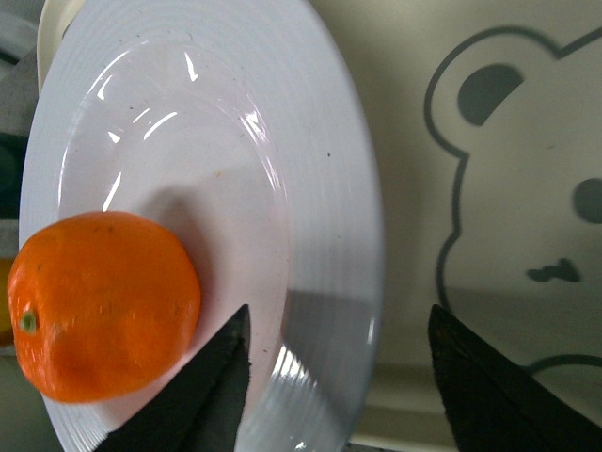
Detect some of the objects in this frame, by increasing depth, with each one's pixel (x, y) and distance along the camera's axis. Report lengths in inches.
1. beige bear tray: [483, 118]; 3.7 in
2. white plate: [238, 128]; 5.5 in

